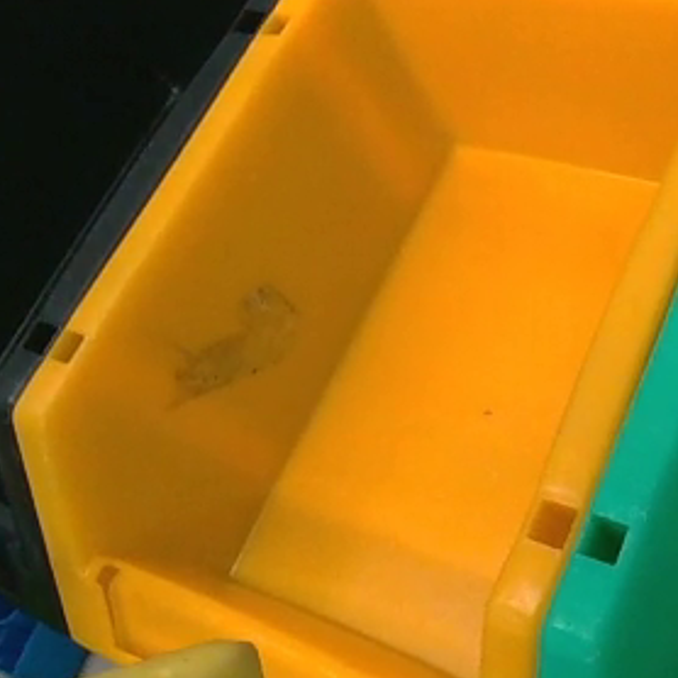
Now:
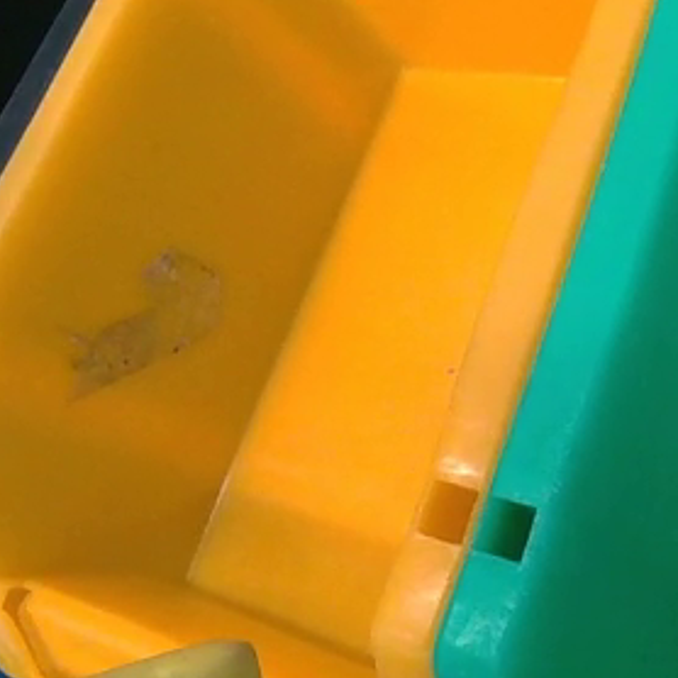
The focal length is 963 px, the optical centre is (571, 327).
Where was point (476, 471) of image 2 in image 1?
[576, 494]
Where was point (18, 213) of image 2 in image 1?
[159, 243]
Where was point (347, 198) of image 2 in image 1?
[399, 252]
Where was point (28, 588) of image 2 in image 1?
[117, 567]
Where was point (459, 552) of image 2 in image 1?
[562, 555]
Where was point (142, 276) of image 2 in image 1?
[239, 305]
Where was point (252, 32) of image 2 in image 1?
[350, 106]
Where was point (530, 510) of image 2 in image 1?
[623, 527]
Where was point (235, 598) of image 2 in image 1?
[276, 595]
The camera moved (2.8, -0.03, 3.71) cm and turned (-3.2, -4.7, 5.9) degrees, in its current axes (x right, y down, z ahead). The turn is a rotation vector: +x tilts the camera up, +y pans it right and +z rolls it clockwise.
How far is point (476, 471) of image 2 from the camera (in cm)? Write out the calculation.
Same point in image 1: (576, 494)
Lens distortion: small
With the camera's turn undone = (576, 494) rotated by (3.2, 4.7, -5.9) degrees = (669, 434)
Shift in x = 669 − 476 = 193 px
Pixels from centre = 669 − 571 = 98 px
Depth = (focal length × move right − pixels from centre × move ahead) ÷ shift = (963 × 2.8 − 98 × 3.71) ÷ 193 = (2696.4 − 363.58) ÷ 193 = 2332.82 ÷ 193 = 12.1 cm
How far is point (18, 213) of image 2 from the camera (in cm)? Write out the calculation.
Same point in image 1: (159, 243)
Lens distortion: small
With the camera's turn undone = (159, 243) rotated by (3.2, 4.7, -5.9) degrees = (239, 230)
Shift in x = 239 − 18 = 221 px
Pixels from centre = 239 − 571 = -332 px
Depth = (focal length × move right − pixels from centre × move ahead) ÷ shift = (963 × 2.8 − (-332) × 3.71) ÷ 221 = (2696.4 − (-1231.72)) ÷ 221 = 3928.12 ÷ 221 = 17.8 cm
